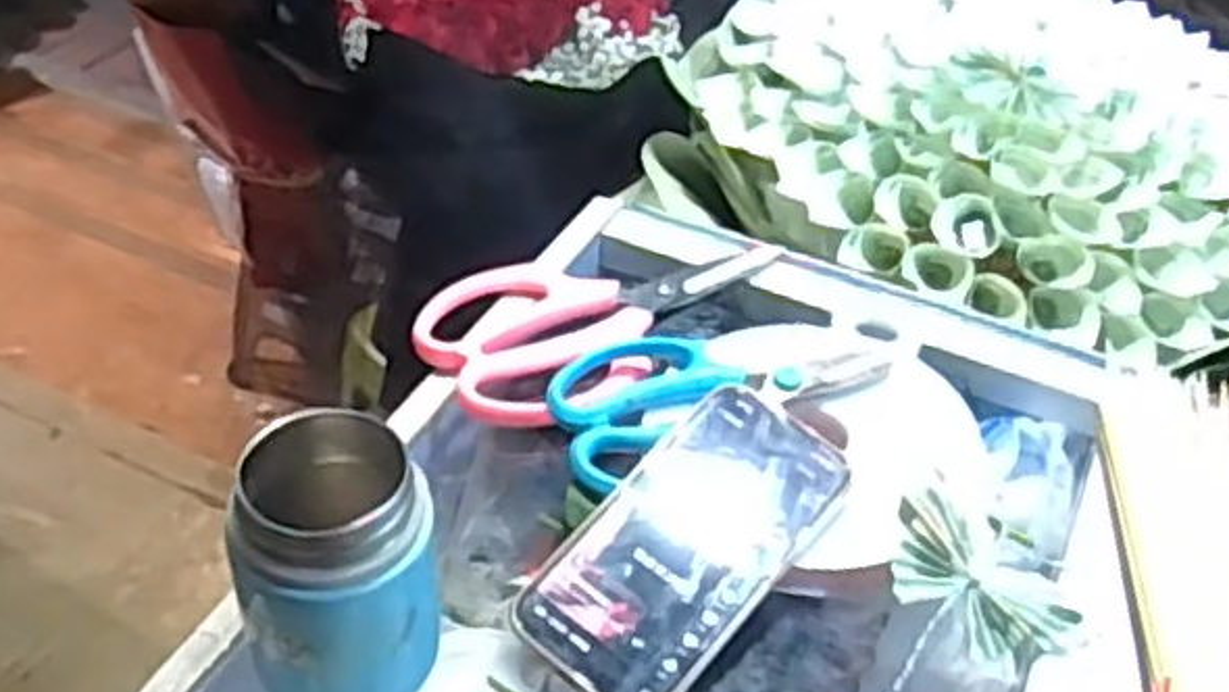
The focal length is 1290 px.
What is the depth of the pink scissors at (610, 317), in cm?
66.0
